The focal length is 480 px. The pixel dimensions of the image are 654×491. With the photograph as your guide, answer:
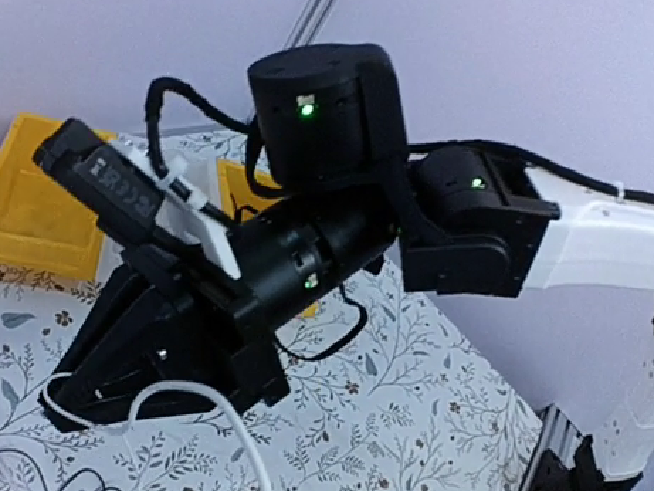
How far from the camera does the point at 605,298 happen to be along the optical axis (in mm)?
646

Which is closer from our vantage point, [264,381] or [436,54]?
[264,381]

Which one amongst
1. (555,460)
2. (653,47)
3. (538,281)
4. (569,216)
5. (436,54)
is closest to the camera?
(569,216)

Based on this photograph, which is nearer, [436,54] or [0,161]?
[0,161]

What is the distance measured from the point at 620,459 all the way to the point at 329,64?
1.538 feet

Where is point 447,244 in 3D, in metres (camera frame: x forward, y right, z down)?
(0.226, 0.057, -0.001)

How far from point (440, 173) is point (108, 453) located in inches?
12.61

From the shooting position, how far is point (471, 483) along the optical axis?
513 mm

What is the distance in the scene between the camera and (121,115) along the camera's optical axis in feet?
2.08

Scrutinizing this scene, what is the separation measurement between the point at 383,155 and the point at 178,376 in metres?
0.14

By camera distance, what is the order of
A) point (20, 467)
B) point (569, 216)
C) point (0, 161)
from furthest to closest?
point (0, 161) → point (20, 467) → point (569, 216)

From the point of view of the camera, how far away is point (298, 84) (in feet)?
0.64

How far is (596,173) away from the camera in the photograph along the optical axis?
2.024ft

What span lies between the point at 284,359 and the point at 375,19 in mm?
557

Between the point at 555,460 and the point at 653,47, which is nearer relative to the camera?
the point at 653,47

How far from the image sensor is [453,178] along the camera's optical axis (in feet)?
0.80

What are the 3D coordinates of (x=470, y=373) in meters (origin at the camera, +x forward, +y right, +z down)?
(0.662, 0.209, 0.182)

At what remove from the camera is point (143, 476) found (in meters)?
0.34

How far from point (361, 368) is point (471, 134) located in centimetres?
39.0

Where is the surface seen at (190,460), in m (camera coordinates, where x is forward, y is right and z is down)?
(0.369, -0.113, 0.182)

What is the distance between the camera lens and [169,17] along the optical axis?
0.57 m

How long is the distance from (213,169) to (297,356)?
0.764ft

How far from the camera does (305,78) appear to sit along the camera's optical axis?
0.639 ft
